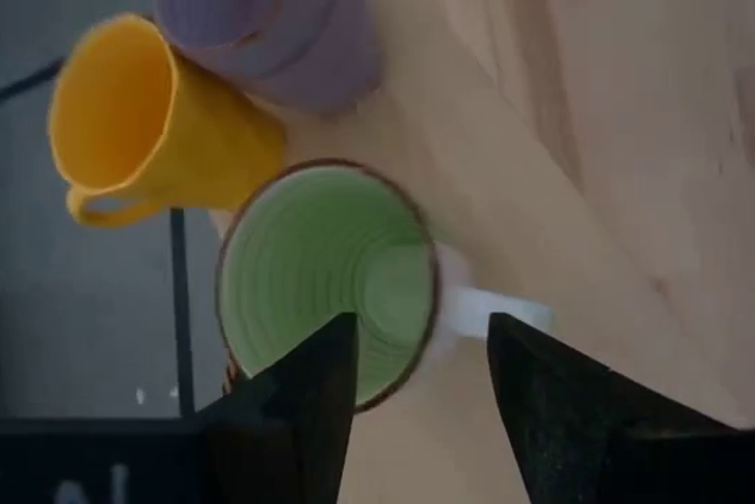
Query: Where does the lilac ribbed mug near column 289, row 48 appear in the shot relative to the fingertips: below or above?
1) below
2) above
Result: 2
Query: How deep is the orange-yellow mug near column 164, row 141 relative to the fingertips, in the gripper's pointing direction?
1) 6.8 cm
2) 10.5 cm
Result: 2
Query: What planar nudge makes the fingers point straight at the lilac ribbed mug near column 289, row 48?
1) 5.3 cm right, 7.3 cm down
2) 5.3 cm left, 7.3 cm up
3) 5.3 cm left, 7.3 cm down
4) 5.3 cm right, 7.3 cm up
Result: 2
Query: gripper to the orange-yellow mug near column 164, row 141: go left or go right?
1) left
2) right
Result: 1
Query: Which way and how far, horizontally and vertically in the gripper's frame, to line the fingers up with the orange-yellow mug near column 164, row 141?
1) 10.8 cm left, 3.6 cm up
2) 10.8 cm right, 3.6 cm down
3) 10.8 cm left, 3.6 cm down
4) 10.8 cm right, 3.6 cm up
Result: 1
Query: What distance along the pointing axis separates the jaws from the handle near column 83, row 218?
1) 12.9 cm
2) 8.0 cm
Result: 1
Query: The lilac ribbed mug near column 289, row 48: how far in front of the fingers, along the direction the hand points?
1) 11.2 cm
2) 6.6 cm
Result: 1
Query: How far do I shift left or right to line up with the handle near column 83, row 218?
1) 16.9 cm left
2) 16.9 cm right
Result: 1
